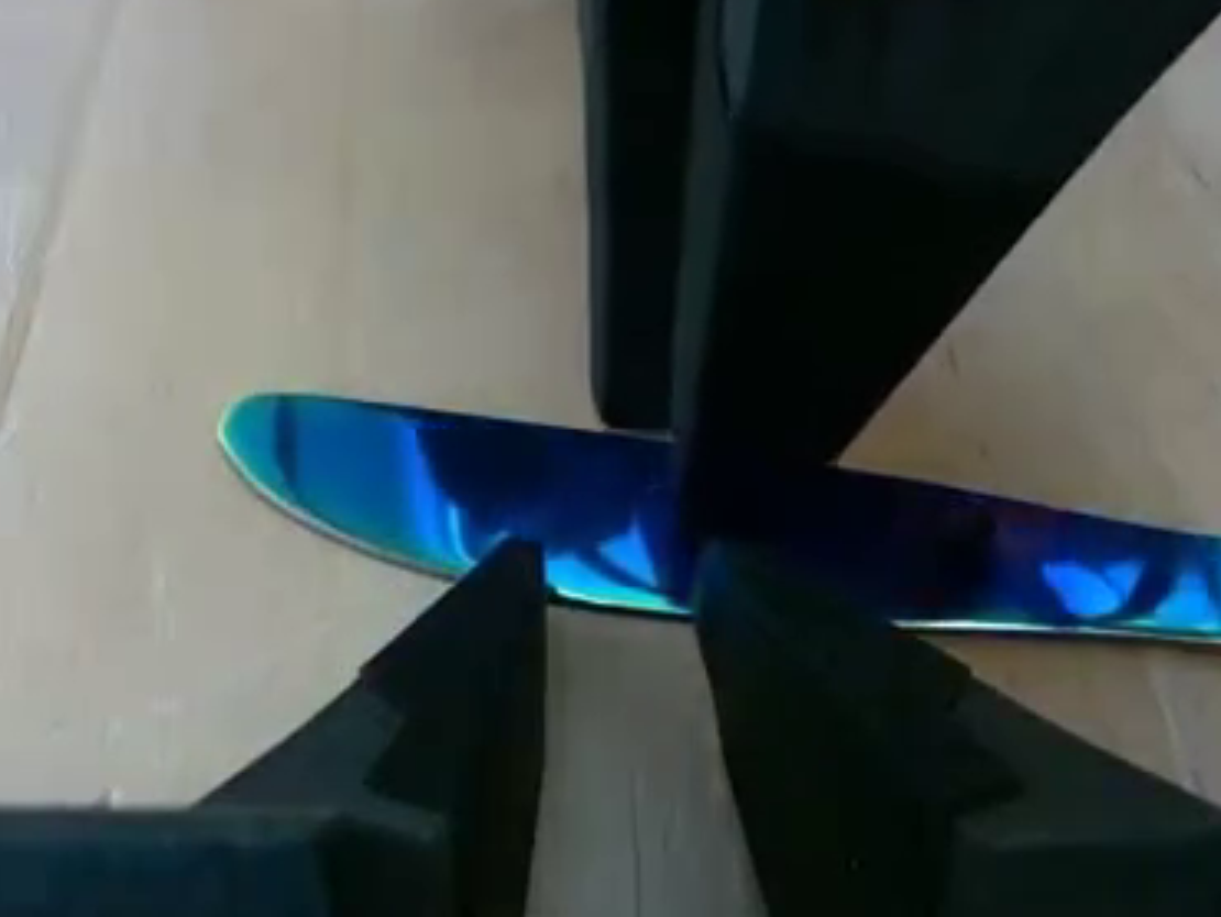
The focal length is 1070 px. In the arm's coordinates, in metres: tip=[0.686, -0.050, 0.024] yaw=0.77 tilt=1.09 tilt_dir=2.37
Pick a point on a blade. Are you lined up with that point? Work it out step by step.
Blade: at (453, 496)
Where the gripper would land, going straight down: (629, 599)
Gap right in the image ≈ -0.019 m
Gap up in the image ≈ 0.015 m
Image right, in the arm's axes = (cos(yaw), sin(yaw)) = (cos(0.77), sin(0.77)) = (0.718, 0.696)
Image up, in the arm's axes = (-sin(yaw), cos(yaw)) = (-0.696, 0.718)
Move = gap right * image right + gap up * image up = -0.019 * (0.718, 0.696) + 0.015 * (-0.696, 0.718) = (-0.024, -0.002) m
Goal = tip + move = (0.686, -0.050) + (-0.024, -0.002) = (0.662, -0.052) m
Distance to move = sqrt((-0.024)^2 + (-0.002)^2) = 0.024 m
Lined up (within 0.02 m)? 0.024 >= 0.02, so no
